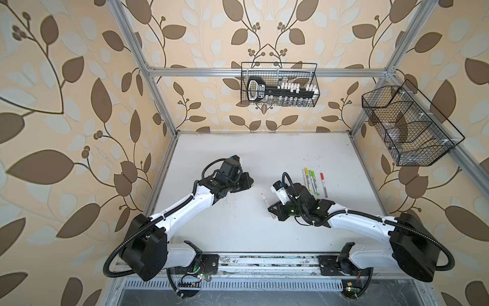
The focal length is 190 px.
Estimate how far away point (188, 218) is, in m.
0.513
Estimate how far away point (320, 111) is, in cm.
114.5
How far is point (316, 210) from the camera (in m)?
0.616
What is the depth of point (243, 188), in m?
0.742
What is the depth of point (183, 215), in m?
0.489
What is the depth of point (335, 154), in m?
1.124
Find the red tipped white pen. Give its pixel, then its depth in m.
(323, 183), 0.983 m
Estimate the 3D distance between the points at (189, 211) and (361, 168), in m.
0.963
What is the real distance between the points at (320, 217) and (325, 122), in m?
0.776
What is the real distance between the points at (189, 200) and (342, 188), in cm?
78.1
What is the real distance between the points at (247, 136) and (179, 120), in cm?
46.3
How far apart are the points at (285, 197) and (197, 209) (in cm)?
35.9
